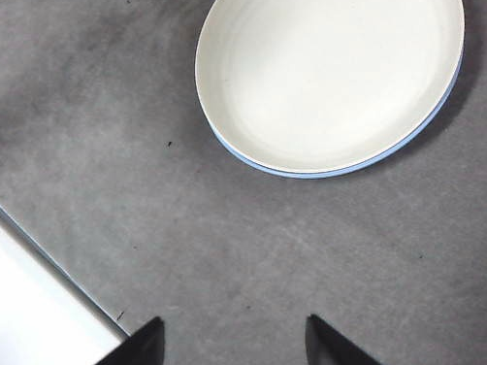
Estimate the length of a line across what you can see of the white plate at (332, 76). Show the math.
Real size ≈ 19.5 cm
Opposite edges: (196, 86), (453, 86)
Apparent size = 453 - 196 = 257 px
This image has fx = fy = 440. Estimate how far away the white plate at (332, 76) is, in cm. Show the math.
Distance = focal length × real size / apparent size = 440 × 19.5 / 257 = 33.4 cm
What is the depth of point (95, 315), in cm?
38.1
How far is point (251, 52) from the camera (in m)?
0.39
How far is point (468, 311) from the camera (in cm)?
28.2
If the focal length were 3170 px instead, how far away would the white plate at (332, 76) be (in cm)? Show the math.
Distance = focal length × real size / apparent size = 3170 × 19.5 / 257 = 240.5 cm
